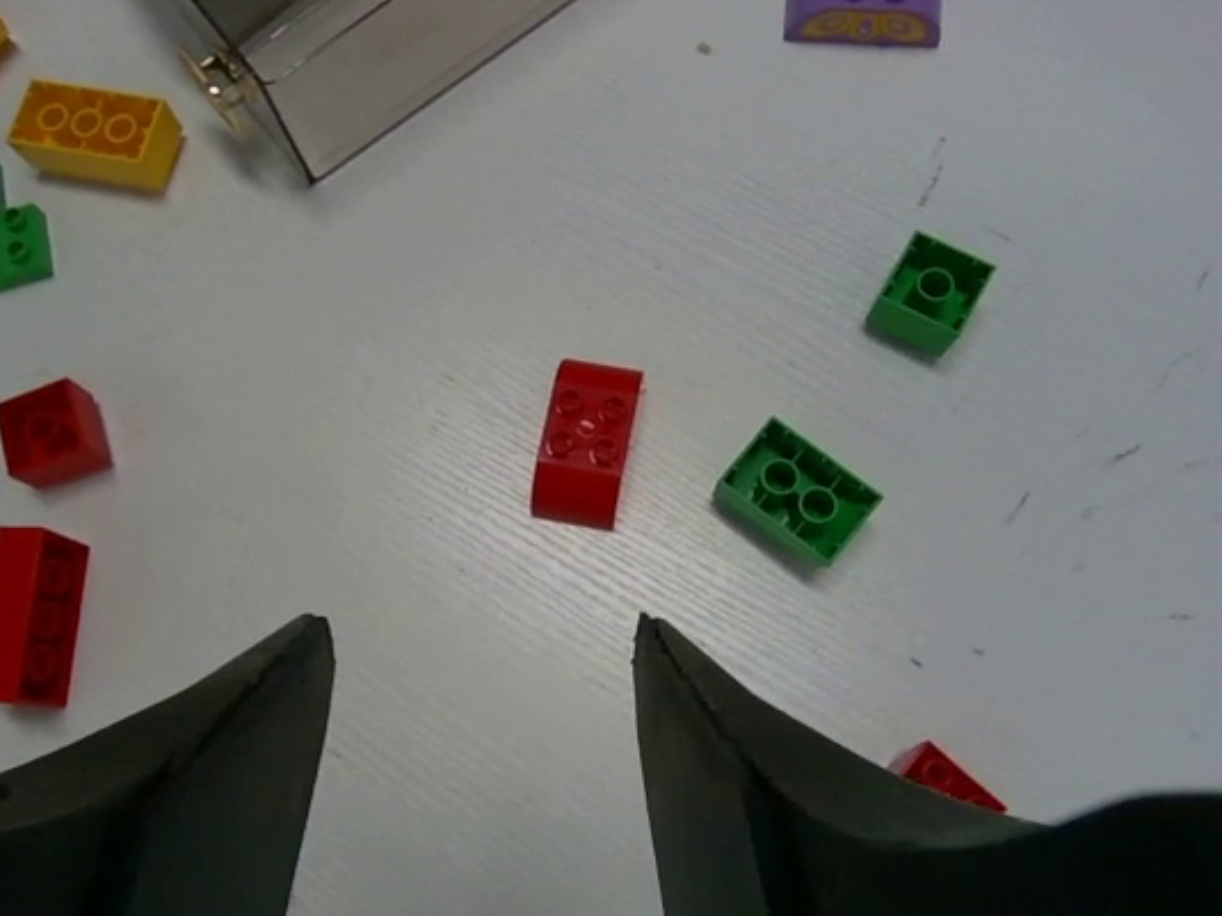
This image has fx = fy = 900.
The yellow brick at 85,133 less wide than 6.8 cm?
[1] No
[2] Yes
2
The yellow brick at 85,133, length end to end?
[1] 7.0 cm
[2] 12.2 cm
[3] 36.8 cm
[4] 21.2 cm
1
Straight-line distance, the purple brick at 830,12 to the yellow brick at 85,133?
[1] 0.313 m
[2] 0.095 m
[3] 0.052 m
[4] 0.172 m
1
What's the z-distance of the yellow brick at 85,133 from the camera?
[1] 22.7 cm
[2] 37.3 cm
2
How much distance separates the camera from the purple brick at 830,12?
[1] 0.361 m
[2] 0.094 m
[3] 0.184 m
1
